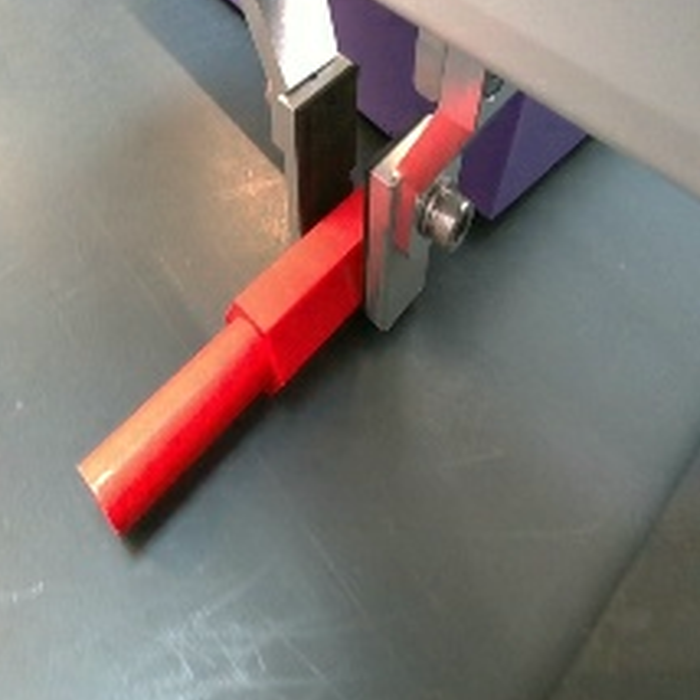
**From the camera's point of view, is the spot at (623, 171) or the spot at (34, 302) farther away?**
spot at (623, 171)

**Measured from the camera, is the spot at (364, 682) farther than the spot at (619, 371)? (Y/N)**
N

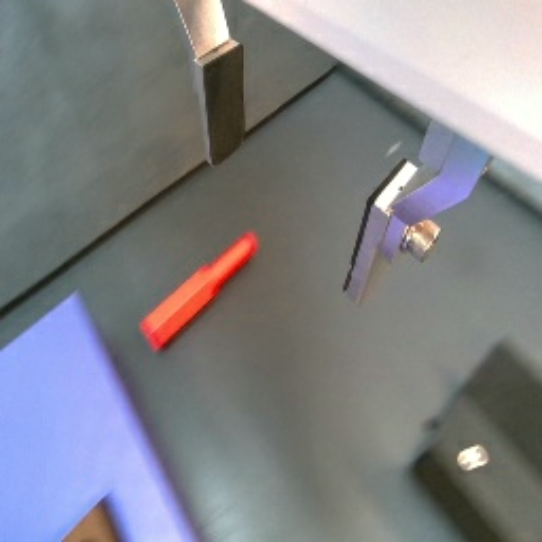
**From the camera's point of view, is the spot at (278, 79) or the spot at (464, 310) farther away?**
spot at (278, 79)

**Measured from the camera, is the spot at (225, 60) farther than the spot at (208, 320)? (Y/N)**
N

